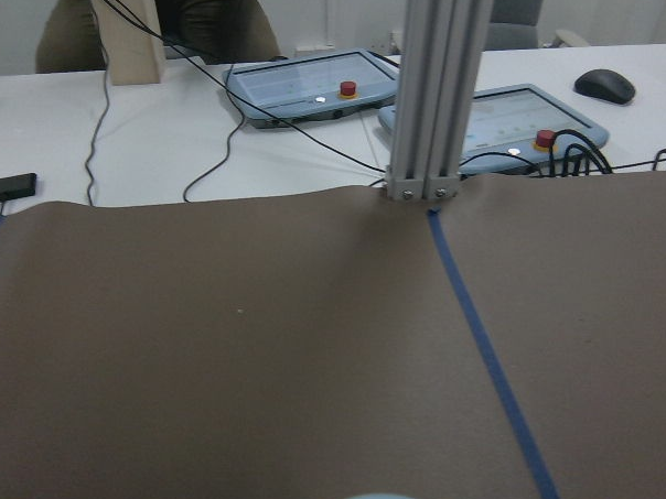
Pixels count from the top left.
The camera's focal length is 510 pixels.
> How far is the spot at pixel (396, 160) from me, looking through this camera? Tell me briefly.
It's 46.2 centimetres away.
> quick q: the spot at pixel (116, 401) under 20 centimetres from the cam? True or false?
False.
> Need depth of the spot at pixel (423, 111) from the camera. Tell me briefly.
43.7 centimetres from the camera.
> For this image, is the spot at pixel (592, 497) less than 50 centimetres away from the camera? True or false?
True.
> Is the gap between the camera and the spot at pixel (351, 63) smaller than 40 centimetres? True or false?
False.
